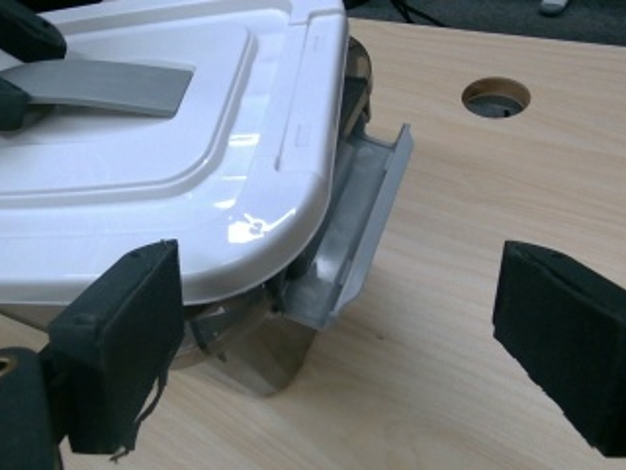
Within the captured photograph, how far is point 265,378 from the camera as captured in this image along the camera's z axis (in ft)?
0.675

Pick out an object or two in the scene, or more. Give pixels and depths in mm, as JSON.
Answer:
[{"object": "grey latch", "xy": [357, 230], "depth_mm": 162}]

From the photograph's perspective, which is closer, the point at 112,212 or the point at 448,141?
the point at 112,212

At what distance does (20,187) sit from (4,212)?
0.035ft

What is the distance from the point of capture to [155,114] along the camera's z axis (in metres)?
0.162

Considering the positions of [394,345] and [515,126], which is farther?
[515,126]

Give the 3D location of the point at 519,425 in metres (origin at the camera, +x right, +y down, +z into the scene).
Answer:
(0.099, 0.091, 0.205)

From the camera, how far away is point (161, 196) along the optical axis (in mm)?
139

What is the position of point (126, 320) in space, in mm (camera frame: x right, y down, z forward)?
(-30, 14, 68)

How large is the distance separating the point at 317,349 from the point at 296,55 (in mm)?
156

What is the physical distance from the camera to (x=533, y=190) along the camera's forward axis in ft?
0.922

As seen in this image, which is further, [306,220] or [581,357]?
[306,220]

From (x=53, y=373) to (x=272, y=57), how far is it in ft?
0.494

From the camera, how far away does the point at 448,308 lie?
24.5 centimetres

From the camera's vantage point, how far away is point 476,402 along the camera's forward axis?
21.4 centimetres

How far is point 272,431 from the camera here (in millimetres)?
223

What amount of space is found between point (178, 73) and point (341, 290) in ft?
0.372

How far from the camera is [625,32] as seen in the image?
4.259 feet
